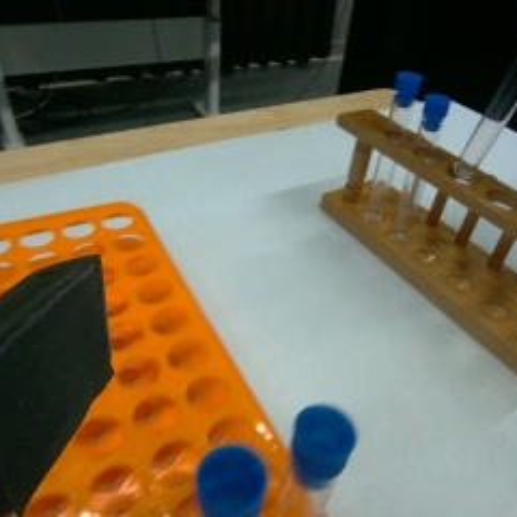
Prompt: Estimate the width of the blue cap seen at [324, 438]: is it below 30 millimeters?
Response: Yes.

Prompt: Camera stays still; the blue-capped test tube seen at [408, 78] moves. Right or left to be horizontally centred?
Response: Left.

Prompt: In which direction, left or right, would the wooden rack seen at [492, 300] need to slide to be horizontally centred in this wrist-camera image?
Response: Left.

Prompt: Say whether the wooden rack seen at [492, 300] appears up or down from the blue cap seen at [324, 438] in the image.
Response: Up.

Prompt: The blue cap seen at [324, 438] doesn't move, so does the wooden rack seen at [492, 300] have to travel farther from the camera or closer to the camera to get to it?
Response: Closer.

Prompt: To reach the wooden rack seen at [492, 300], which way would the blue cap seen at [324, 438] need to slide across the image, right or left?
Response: Right.

